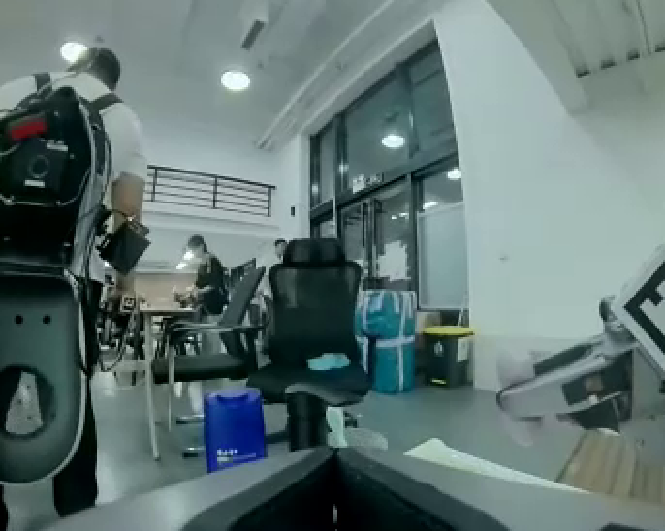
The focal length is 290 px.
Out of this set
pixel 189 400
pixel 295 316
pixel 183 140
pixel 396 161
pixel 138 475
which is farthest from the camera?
pixel 183 140

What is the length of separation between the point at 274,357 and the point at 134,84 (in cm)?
583.6

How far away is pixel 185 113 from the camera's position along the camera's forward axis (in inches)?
203.00

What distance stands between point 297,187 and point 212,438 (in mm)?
5632

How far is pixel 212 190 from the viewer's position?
17.980ft

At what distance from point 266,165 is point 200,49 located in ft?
8.63

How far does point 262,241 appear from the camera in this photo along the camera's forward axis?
594.8cm

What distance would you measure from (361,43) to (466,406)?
481.1cm

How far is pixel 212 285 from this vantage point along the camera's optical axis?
8.976ft

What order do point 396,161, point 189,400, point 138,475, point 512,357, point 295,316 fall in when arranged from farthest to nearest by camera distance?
point 396,161 > point 189,400 > point 295,316 > point 138,475 > point 512,357

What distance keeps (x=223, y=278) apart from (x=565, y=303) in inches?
120.17

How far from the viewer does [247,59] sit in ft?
14.40

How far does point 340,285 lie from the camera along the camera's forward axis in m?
1.53

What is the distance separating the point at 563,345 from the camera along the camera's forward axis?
189.9 cm

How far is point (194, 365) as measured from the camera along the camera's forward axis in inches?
50.92

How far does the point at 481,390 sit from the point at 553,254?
1.28m

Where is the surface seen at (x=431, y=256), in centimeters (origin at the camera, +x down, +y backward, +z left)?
(-12.1, -347.6, -119.8)

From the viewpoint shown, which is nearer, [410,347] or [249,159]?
[410,347]

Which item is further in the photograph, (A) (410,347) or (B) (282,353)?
(A) (410,347)

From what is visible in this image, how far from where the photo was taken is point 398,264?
3840 mm

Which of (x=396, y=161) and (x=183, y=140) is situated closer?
(x=396, y=161)

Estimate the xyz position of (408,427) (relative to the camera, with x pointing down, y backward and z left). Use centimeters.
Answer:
(99.0, -160.3, -47.5)

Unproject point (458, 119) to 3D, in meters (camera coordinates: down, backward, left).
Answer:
(-1.542, -2.811, -1.291)
